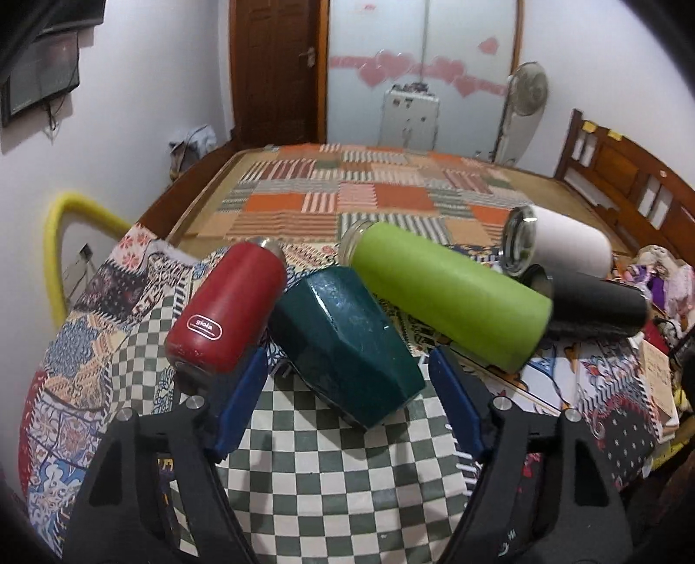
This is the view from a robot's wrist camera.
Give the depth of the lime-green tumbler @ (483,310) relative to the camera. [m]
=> 0.162 meters
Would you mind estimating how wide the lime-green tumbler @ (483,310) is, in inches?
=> 2.3 inches
